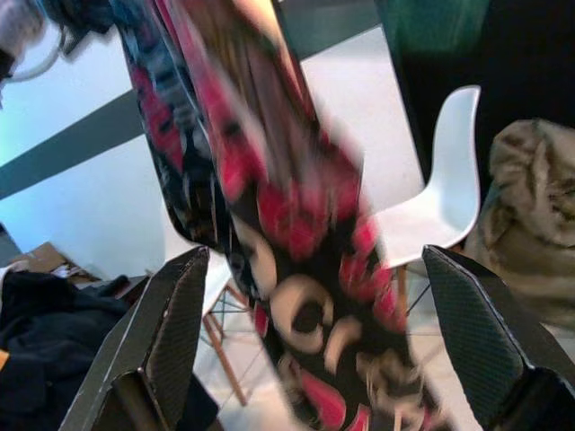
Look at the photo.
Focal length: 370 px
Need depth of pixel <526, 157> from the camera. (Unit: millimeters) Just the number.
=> 1009
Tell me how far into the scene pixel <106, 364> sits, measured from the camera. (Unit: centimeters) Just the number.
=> 6.9
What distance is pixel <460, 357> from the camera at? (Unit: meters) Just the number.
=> 0.093
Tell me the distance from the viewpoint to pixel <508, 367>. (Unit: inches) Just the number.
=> 2.8
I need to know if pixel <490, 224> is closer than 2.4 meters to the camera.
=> Yes.
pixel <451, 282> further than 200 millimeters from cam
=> No.
